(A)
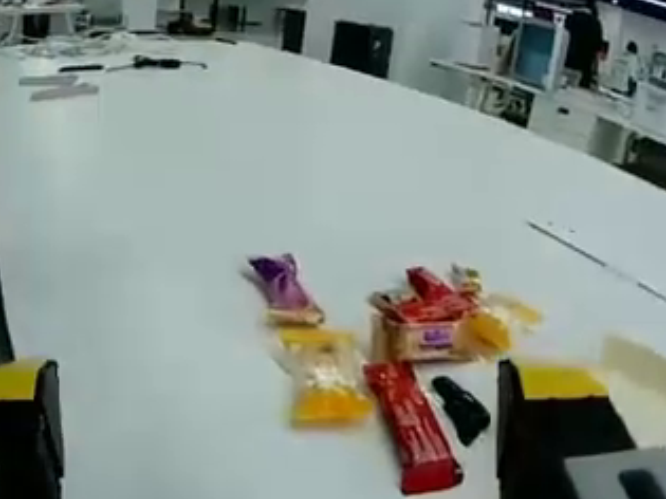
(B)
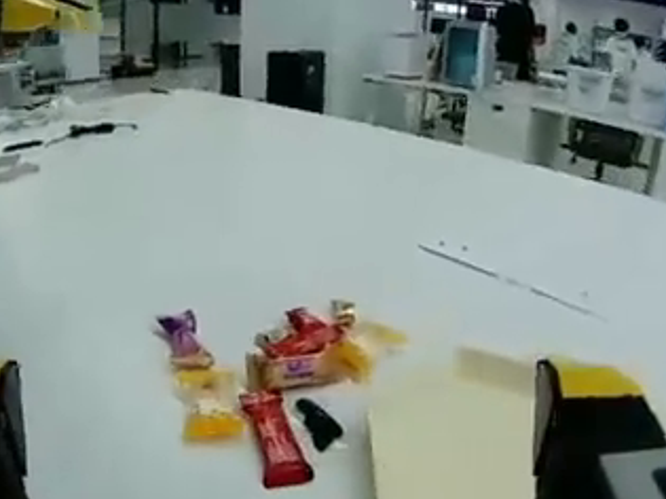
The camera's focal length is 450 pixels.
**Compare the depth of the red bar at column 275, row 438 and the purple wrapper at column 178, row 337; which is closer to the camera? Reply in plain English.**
Going with the red bar.

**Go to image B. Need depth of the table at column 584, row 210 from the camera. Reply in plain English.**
818 millimetres.

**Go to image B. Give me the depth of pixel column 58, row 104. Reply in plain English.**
Its depth is about 1411 millimetres.

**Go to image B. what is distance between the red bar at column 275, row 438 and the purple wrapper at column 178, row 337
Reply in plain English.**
roughly 153 millimetres

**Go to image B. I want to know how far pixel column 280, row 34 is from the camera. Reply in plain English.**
3039 millimetres.

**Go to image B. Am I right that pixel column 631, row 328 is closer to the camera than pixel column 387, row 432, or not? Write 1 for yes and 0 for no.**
0

